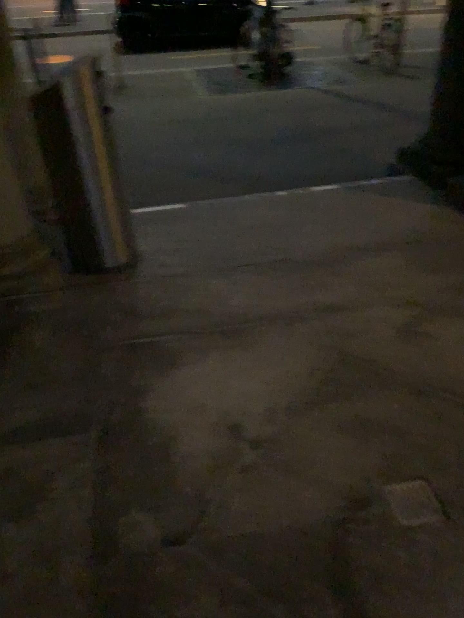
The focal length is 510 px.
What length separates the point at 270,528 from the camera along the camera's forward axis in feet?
4.92

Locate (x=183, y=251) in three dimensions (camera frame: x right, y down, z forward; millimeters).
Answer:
(-269, -292, 2912)

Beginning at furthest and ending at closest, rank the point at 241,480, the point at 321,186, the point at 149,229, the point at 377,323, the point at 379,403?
the point at 321,186, the point at 149,229, the point at 377,323, the point at 379,403, the point at 241,480

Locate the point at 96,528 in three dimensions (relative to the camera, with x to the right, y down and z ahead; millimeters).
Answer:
(-400, 674, 1523)

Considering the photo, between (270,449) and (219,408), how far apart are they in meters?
0.27

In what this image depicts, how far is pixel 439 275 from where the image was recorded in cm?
256

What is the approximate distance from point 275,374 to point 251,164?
9.50 ft

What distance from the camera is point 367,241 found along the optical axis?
2895mm

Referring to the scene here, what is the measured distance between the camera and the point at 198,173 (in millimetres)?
4355

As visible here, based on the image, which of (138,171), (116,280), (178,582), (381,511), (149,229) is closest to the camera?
(178,582)

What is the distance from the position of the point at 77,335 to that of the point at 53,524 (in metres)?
0.94

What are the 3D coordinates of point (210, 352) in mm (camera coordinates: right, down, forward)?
(-88, 213, 2170)

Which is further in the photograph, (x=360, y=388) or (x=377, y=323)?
(x=377, y=323)

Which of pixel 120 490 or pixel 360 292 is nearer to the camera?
pixel 120 490

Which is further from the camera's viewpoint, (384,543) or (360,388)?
(360,388)

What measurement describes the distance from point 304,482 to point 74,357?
111 centimetres

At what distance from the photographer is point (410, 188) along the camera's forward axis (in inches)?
136

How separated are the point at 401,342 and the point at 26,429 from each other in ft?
4.97

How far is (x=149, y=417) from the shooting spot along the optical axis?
1880 mm

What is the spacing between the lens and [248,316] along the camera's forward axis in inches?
93.3

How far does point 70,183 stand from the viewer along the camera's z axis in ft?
8.05

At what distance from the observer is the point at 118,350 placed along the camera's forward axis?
7.24 feet

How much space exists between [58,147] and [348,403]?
1.71 m
